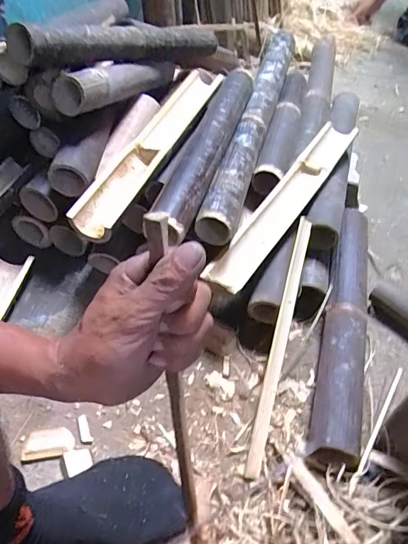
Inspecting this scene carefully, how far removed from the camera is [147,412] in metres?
0.611

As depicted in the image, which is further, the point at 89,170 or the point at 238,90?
the point at 238,90

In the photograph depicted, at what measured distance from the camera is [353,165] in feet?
2.926

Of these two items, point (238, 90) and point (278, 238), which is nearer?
point (278, 238)

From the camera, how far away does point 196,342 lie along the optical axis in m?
0.309

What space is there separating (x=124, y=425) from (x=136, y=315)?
38.8 cm

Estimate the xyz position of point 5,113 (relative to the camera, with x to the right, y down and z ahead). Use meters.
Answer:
(-0.378, -0.301, 0.813)

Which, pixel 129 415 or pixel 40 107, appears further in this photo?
pixel 40 107

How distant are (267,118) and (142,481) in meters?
0.658

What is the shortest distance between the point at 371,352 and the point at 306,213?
0.252m

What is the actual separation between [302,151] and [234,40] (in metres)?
0.745

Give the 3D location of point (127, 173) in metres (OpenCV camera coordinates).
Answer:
(-0.124, -0.160, 0.687)

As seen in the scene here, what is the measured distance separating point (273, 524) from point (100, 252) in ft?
1.611

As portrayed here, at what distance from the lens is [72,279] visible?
784 millimetres

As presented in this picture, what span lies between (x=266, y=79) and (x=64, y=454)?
2.645 ft

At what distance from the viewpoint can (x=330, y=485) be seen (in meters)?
0.512

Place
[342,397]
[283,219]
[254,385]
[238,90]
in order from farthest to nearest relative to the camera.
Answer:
[238,90] > [283,219] > [254,385] > [342,397]

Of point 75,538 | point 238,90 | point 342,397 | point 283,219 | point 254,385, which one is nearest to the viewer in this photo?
point 75,538

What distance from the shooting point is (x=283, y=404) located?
2.022 ft

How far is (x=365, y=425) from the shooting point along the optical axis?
0.601 metres

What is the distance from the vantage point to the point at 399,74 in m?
1.257

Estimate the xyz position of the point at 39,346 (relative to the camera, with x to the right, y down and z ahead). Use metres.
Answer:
(-0.116, 0.052, 0.298)

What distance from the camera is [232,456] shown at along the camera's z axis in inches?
22.37
